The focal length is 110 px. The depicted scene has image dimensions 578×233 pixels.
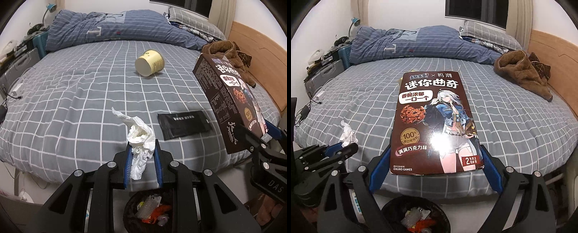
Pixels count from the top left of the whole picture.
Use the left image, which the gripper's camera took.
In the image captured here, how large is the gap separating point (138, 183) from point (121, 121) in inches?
4.77

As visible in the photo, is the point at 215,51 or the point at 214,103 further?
the point at 215,51

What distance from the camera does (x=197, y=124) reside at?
215 mm

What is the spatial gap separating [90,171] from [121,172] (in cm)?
12.7

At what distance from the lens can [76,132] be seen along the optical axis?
0.182m

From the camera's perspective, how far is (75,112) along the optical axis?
0.211 m

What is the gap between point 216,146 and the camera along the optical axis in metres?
0.195

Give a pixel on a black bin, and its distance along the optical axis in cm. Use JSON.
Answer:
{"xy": [149, 211], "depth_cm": 41.5}

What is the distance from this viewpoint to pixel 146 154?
101 mm

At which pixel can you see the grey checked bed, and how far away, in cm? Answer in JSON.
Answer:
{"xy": [81, 90], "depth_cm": 26.1}

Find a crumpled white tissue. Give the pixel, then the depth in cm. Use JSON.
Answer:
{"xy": [140, 136], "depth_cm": 10.8}

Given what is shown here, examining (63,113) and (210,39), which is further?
(210,39)

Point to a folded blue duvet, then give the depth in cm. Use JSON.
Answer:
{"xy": [116, 27], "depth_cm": 62.1}

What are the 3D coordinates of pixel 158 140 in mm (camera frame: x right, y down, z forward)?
(30, 40, 197)

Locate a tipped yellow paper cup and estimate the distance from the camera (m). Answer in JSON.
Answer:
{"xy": [150, 63], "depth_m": 0.289}

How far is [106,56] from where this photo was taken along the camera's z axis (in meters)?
0.453

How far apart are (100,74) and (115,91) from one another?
0.351 ft

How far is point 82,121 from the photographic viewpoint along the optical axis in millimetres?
200

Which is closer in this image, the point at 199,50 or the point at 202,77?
the point at 202,77

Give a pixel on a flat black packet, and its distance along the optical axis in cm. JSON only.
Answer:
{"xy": [183, 124], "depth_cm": 21.5}

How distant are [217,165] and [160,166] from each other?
20.9 centimetres

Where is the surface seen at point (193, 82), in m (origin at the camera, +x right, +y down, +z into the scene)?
(0.178, -0.123, 0.346)

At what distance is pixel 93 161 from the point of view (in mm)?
164
